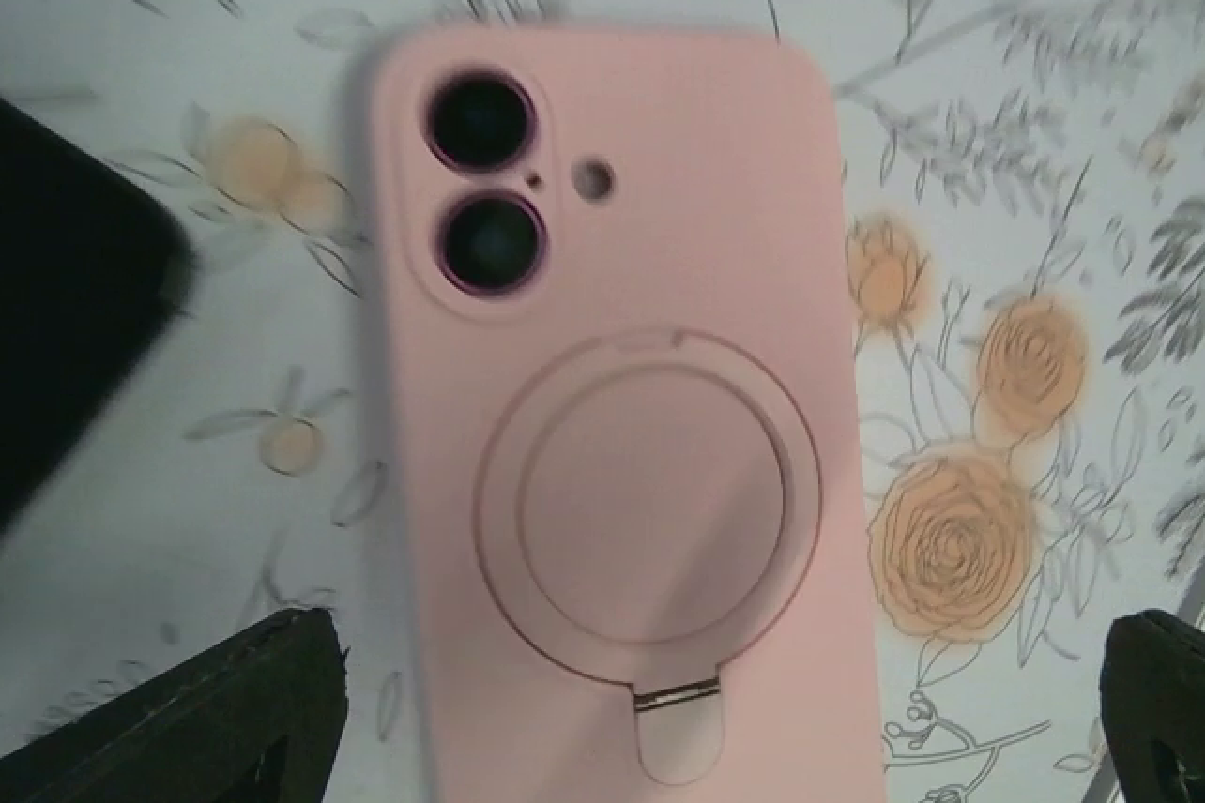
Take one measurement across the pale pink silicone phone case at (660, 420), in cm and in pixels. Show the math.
Real size ≈ 7.4 cm
Edge pixels: (400, 438), (855, 407)
Size in pixels = √((855 - 400)² + (438 - 407)²) = 456 px
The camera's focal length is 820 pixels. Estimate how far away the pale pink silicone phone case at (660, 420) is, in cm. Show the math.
Depth = focal length × real size / size in pixels = 820 × 7.4 / 456 = 13.3 cm
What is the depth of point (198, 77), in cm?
11.8
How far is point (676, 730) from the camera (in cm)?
13.1
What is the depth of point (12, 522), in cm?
11.1
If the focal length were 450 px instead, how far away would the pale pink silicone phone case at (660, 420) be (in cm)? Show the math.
Depth = focal length × real size / size in pixels = 450 × 7.4 / 456 = 7.3 cm
